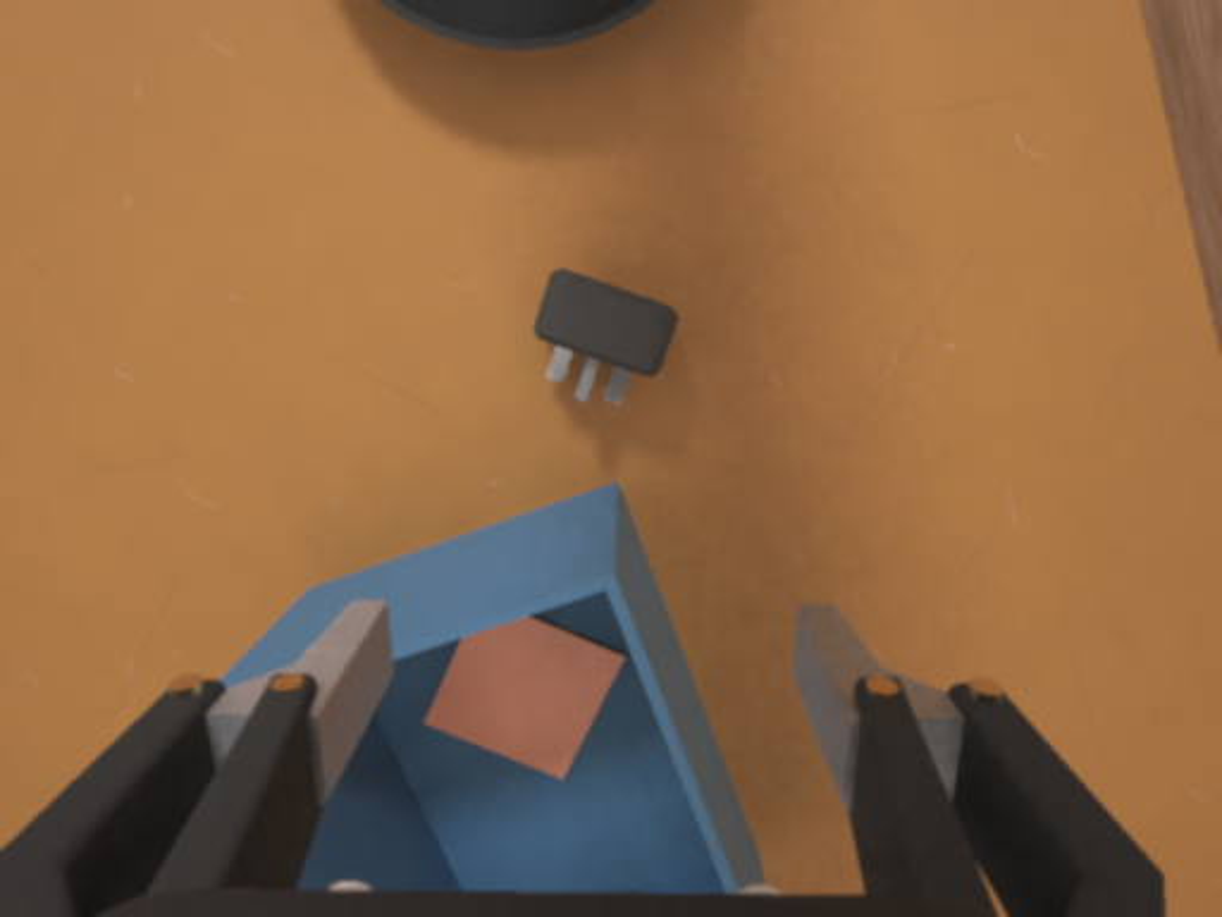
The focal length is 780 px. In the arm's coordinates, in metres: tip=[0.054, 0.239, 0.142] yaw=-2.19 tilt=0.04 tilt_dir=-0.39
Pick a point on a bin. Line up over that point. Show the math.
Bin: at (497, 803)
Where the gripper would land: (610, 451)
Offset right in the image ≈ -0.048 m
Offset up in the image ≈ -0.153 m
Image right, in the arm's axes = (cos(yaw), sin(yaw)) = (cos(-2.19), sin(-2.19)) = (-0.580, -0.814)
Image up, in the arm's axes = (-sin(yaw), cos(yaw)) = (0.814, -0.580)
Move = offset right × image right + offset up × image up = -0.048 × (-0.580, -0.814) + (-0.153) × (0.814, -0.580) = (-0.097, 0.128) m
Target = tip + move = (0.054, 0.239) + (-0.097, 0.128) = (-0.043, 0.367) m
Length of the move = √((-0.097)² + 0.128²) = 0.161 m
Lined up already (within 0.02 m)? 0.161 ≥ 0.02, so no
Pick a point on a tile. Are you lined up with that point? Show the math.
Tile: at (526, 691)
Where the gripper would land: (610, 451)
Offset right in the image ≈ -0.034 m
Offset up in the image ≈ -0.098 m
Image right, in the arm's axes = (cos(yaw), sin(yaw)) = (cos(-2.19), sin(-2.19)) = (-0.580, -0.814)
Image up, in the arm's axes = (-sin(yaw), cos(yaw)) = (0.814, -0.580)
Move = offset right × image right + offset up × image up = -0.034 × (-0.580, -0.814) + (-0.098) × (0.814, -0.580) = (-0.060, 0.085) m
Target = tip + move = (0.054, 0.239) + (-0.060, 0.085) = (-0.006, 0.324) m
Length of the move = √((-0.060)² + 0.085²) = 0.104 m
Lined up (within 0.02 m)? 0.104 ≥ 0.02, so no
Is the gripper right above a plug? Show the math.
Plug: at (602, 330)
Where the gripper would land: (610, 451)
Offset right in the image ≈ -0.001 m
Offset up in the image ≈ 0.048 m
Image right, in the arm's axes = (cos(yaw), sin(yaw)) = (cos(-2.19), sin(-2.19)) = (-0.580, -0.814)
Image up, in the arm's axes = (-sin(yaw), cos(yaw)) = (0.814, -0.580)
Move = offset right × image right + offset up × image up = -0.001 × (-0.580, -0.814) + 0.048 × (0.814, -0.580) = (0.040, -0.027) m
Target = tip + move = (0.054, 0.239) + (0.040, -0.027) = (0.094, 0.212) m
Length of the move = √(0.040² + (-0.027)²) = 0.048 m
Lined up (within 0.02 m)? 0.048 ≥ 0.02, so no
